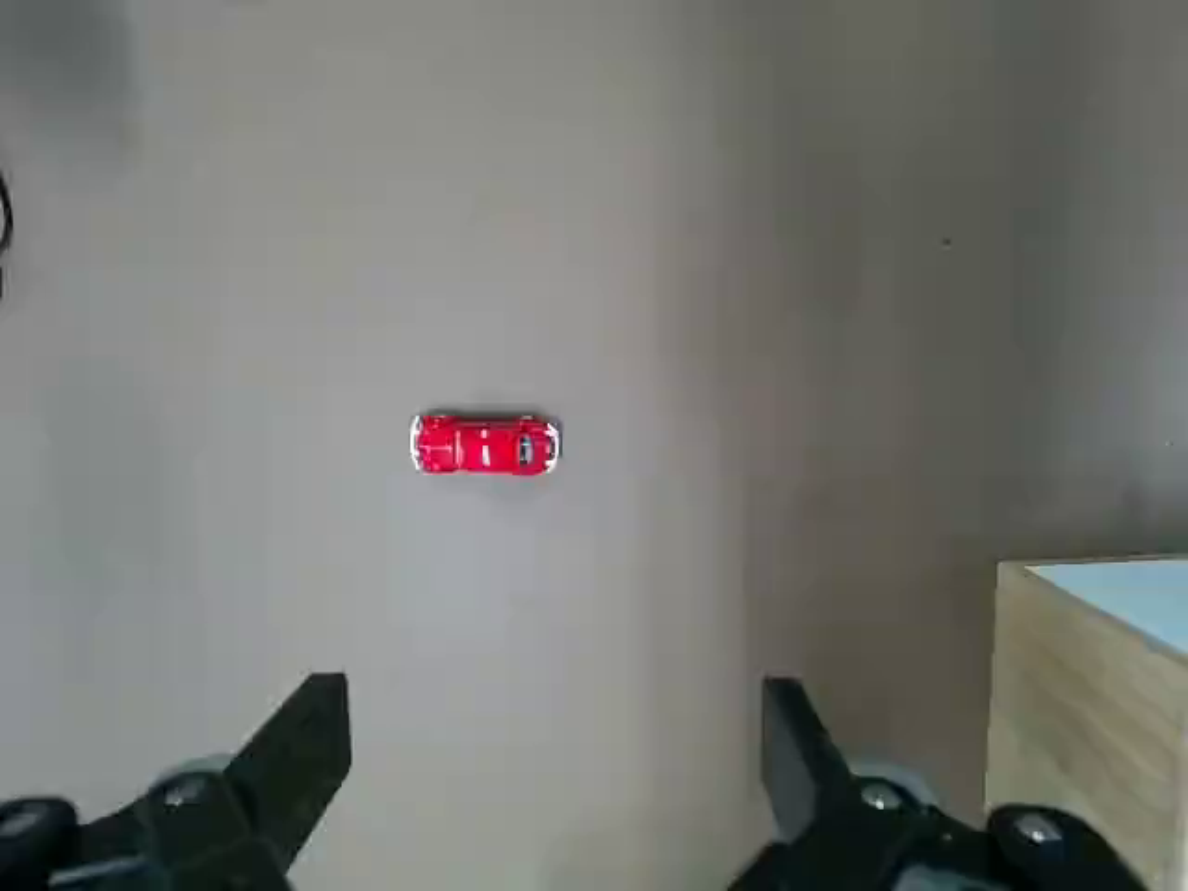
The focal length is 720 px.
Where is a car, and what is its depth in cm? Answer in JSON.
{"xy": [485, 446], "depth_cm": 55.9}
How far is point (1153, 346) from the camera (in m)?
0.567
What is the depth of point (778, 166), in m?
0.545
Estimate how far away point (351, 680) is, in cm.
62.3
